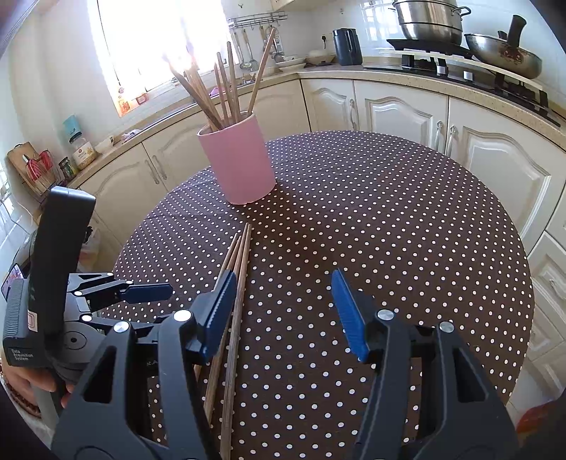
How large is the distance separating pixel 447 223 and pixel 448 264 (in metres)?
0.056

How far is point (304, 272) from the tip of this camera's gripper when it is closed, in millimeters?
71

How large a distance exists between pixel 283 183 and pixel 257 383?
0.258 m

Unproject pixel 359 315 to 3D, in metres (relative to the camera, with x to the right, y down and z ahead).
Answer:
(0.031, 0.040, 0.079)

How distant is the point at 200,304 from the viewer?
3.43 inches

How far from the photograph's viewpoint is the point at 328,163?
0.329m

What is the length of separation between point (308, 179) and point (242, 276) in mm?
172

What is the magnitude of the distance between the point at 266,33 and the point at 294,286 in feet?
5.804

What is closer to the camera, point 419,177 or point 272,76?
point 419,177

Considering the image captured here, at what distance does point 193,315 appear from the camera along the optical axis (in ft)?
0.244

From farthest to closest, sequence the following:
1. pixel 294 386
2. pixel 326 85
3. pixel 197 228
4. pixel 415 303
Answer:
1. pixel 326 85
2. pixel 197 228
3. pixel 415 303
4. pixel 294 386

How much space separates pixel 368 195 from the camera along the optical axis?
25.4cm

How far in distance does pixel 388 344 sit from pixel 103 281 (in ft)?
0.725

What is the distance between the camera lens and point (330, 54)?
4.151ft

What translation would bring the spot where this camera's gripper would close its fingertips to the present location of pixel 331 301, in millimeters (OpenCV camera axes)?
(38, 32, 39)

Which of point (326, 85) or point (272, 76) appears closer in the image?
point (326, 85)

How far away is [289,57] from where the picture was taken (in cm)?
129.7

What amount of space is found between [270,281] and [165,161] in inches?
37.61

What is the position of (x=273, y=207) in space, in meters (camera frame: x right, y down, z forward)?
(-0.013, -0.014, 0.278)

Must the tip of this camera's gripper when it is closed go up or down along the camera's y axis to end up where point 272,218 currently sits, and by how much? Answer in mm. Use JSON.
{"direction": "up", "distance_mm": 37}

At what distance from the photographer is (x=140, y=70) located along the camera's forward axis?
3.367 ft

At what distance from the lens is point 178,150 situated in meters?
0.910

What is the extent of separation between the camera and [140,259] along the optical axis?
0.265 meters

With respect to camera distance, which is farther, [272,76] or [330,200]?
[272,76]

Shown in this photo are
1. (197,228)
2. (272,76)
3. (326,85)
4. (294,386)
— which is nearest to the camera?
(294,386)

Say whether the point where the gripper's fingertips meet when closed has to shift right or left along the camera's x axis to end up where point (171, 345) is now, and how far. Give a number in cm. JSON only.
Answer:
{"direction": "left", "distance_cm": 3.9}

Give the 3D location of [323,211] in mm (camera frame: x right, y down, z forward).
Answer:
(46, -8, 252)
